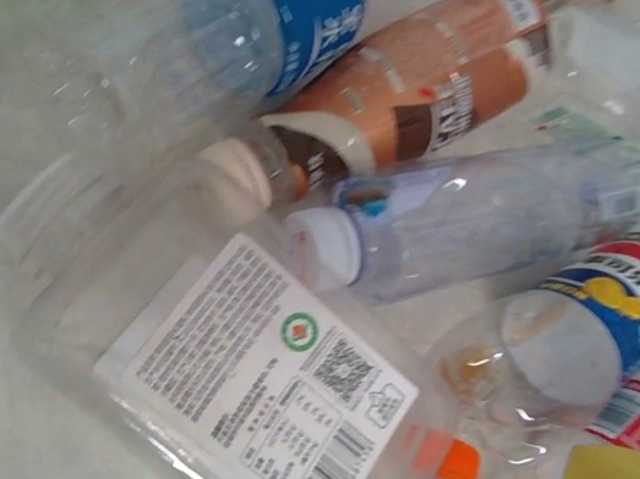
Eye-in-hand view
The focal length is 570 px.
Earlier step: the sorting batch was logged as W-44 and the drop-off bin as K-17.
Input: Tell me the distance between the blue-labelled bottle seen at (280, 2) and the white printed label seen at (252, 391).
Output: 13.0cm
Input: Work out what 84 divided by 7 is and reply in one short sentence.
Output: 84 divided by 7 is 12.
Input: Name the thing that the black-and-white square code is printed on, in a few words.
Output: the white label
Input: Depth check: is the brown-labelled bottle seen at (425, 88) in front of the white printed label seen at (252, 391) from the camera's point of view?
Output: nope
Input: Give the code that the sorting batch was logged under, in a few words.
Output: W-44
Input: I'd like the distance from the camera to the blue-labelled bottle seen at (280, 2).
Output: 19.5cm
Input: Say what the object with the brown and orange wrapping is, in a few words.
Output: a plastic bottle
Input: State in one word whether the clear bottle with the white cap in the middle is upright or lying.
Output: lying
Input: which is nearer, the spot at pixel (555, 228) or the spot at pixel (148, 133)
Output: the spot at pixel (148, 133)
